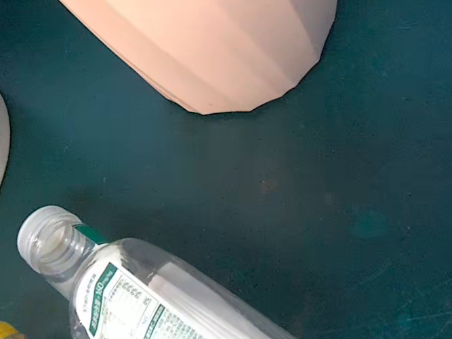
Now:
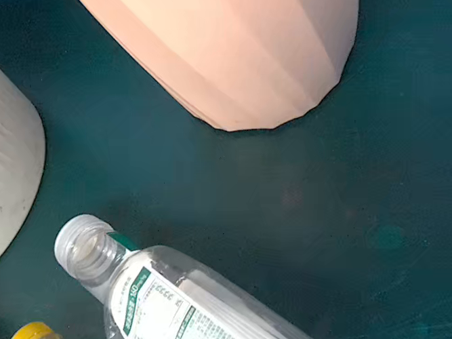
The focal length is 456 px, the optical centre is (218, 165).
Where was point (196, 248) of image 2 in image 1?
[169, 239]
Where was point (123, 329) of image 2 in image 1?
[89, 329]
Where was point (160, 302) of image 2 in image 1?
[127, 300]
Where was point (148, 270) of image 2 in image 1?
[114, 266]
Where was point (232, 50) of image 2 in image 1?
[201, 26]
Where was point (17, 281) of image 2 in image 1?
out of view
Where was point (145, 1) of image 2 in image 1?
out of view
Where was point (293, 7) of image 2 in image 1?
out of view
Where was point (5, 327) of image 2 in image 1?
out of view
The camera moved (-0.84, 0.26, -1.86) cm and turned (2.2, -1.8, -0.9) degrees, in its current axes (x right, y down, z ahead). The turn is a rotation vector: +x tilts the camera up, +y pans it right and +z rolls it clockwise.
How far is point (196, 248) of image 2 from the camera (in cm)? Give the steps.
Match in image 1: (169, 239)
Lens distortion: small, but non-square pixels can throw off triangulation
Estimated depth ≈ 32.7 cm
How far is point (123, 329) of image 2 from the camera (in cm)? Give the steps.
Match in image 1: (89, 329)
Lens distortion: small, but non-square pixels can throw off triangulation
Estimated depth ≈ 26.3 cm
